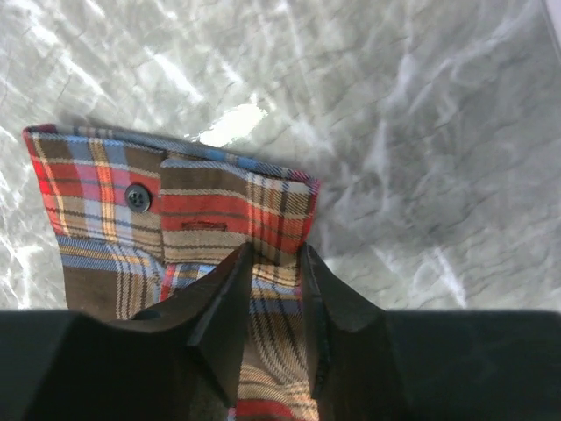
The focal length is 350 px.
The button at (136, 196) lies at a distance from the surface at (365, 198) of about 3.8 inches.
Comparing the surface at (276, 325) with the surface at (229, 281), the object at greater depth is the surface at (276, 325).
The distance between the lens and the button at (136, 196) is 5.8 inches.
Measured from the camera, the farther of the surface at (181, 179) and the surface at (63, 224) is the surface at (63, 224).
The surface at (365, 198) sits 5.3 inches from the camera.
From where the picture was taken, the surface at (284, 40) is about 4.5 inches away.
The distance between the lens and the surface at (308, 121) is 4.9 inches.
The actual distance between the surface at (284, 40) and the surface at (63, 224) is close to 5.2 inches.
